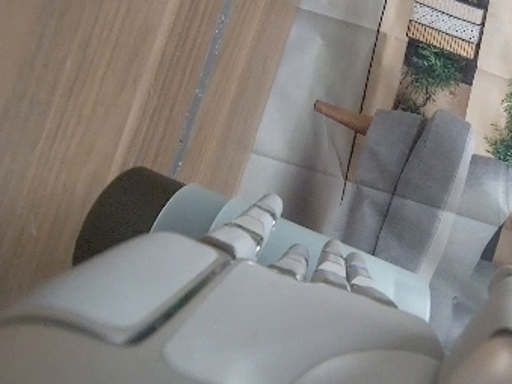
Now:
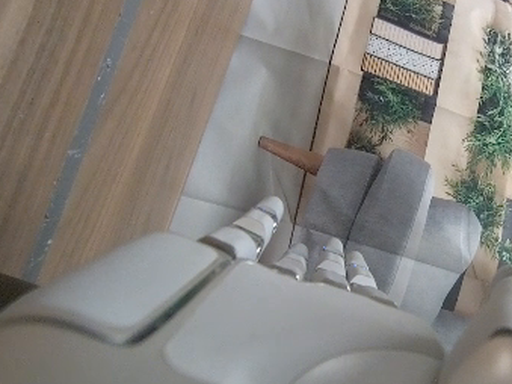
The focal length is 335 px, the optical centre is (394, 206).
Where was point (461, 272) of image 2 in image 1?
[499, 225]
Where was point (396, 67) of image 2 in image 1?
[439, 32]
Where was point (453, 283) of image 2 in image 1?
[492, 236]
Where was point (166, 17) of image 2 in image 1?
out of view
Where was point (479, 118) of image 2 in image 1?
out of view
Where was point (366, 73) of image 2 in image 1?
[411, 39]
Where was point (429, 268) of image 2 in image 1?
[469, 221]
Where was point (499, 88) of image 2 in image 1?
out of view
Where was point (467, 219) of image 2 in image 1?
[505, 176]
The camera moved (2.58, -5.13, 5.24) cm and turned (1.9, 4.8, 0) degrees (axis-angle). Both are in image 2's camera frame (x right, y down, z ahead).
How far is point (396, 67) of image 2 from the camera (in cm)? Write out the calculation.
In image 1: (439, 32)
Lens distortion: small, but non-square pixels can throw off triangulation
Depth by eye ~ 56.1 cm
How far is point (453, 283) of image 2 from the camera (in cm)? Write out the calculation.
In image 1: (492, 236)
Lens distortion: small, but non-square pixels can throw off triangulation
Depth by eye ~ 57.7 cm
